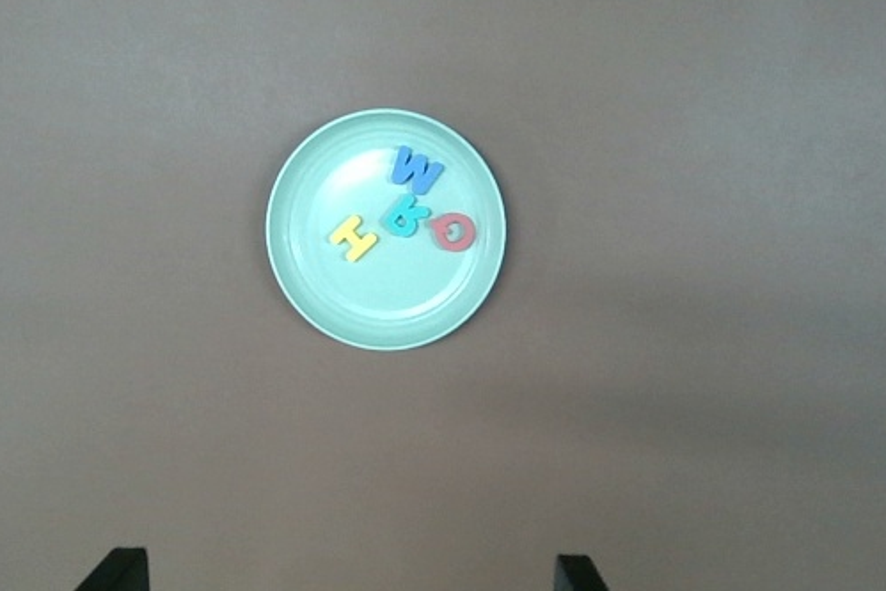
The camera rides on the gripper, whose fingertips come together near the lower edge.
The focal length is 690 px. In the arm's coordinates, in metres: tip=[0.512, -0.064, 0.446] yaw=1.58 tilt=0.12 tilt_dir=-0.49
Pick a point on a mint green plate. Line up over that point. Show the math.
Mint green plate: pixel (412, 281)
Spot straight below the gripper: (413, 301)
Gap right in the image ≈ 0.000 m
Gap up in the image ≈ 0.017 m
Image right, in the arm's axes = (cos(yaw), sin(yaw)) = (cos(1.58), sin(1.58)) = (-0.009, 1.000)
Image up, in the arm's axes = (-sin(yaw), cos(yaw)) = (-1.000, -0.009)
Move = gap right × image right + gap up × image up = 0.000 × (-0.009, 1.000) + 0.017 × (-1.000, -0.009) = (-0.017, 0.000) m
New position = tip + move = (0.512, -0.064) + (-0.017, 0.000) = (0.495, -0.064) m
Distance to move = √((-0.017)² + 0.000²) = 0.017 m
Lined up to begin with (within 0.02 m)? 0.017 < 0.02, so yes
